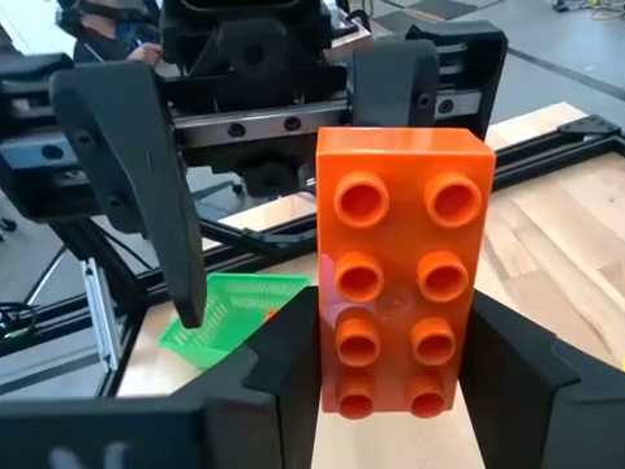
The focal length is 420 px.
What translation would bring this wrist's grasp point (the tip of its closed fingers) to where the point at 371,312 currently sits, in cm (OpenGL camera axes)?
(-0.9, 0.2, 2.4)

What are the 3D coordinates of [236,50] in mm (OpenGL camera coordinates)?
(-27, 66, -151)

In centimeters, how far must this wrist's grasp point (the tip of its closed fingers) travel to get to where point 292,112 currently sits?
8.7

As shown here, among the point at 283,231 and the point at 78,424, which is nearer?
the point at 78,424

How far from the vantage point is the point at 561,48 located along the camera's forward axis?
2878 millimetres

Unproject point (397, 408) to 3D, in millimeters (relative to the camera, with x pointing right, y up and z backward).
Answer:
(20, -40, -95)

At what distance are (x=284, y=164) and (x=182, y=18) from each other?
6.3 centimetres

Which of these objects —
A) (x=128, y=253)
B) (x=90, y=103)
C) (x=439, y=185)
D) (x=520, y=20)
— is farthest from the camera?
(x=520, y=20)

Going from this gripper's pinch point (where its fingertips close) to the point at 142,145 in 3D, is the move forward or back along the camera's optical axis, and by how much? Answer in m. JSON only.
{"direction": "forward", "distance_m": 0.022}

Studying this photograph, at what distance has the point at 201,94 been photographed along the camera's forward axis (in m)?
0.158

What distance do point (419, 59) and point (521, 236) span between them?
406mm

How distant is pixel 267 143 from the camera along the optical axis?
166mm

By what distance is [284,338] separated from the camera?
0.247ft

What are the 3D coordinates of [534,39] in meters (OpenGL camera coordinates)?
(1.792, 1.573, -3.197)

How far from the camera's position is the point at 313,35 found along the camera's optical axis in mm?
163

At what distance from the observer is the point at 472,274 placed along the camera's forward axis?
0.079 meters

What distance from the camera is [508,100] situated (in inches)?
98.74

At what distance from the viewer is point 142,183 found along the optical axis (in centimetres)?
12.6

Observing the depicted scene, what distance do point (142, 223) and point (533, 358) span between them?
0.447 ft

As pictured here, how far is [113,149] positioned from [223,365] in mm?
90

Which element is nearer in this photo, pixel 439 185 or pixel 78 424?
pixel 78 424

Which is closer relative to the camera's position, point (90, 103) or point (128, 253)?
point (90, 103)

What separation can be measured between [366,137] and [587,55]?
340.1 centimetres

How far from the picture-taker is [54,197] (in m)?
0.165

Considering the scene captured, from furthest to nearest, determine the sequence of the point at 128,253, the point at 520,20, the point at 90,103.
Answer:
the point at 520,20 → the point at 128,253 → the point at 90,103

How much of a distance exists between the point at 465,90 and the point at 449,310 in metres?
0.130

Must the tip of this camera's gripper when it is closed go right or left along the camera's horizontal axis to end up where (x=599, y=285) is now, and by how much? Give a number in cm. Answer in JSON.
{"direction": "right", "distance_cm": 26.4}
